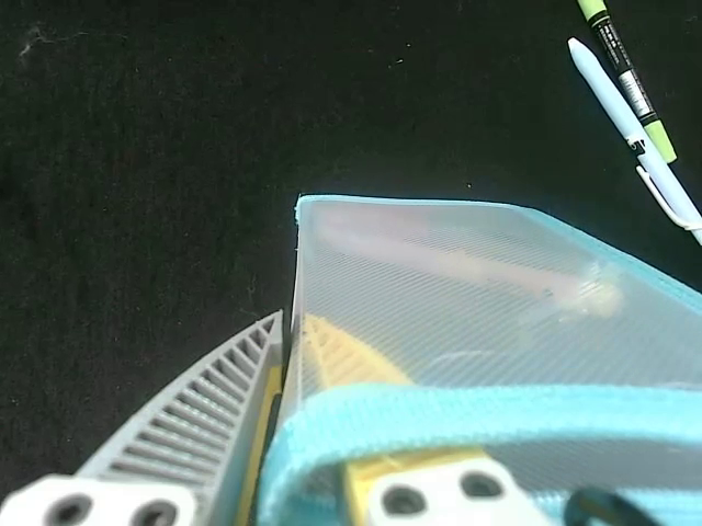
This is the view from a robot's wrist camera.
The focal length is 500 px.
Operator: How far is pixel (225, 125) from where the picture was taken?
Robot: 35.2 cm
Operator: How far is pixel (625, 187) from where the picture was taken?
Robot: 34.3 cm
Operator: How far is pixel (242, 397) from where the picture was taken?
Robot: 10.6 cm
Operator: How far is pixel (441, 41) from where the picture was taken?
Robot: 35.3 cm
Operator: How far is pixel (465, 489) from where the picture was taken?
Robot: 7.3 cm
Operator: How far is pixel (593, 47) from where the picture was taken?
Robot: 34.7 cm
